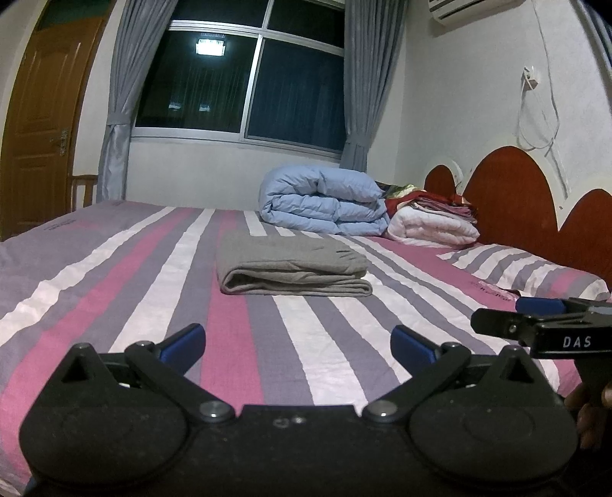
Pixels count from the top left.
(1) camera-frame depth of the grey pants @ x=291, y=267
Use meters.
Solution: 0.463 meters
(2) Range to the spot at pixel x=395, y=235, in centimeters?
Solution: 118.8 centimeters
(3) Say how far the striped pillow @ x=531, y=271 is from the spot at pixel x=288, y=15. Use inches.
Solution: 90.8 inches
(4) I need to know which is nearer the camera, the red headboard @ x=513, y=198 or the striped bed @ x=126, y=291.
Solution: the striped bed
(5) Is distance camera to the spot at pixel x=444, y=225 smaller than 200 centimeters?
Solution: yes
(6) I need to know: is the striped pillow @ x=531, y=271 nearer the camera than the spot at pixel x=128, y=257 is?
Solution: no
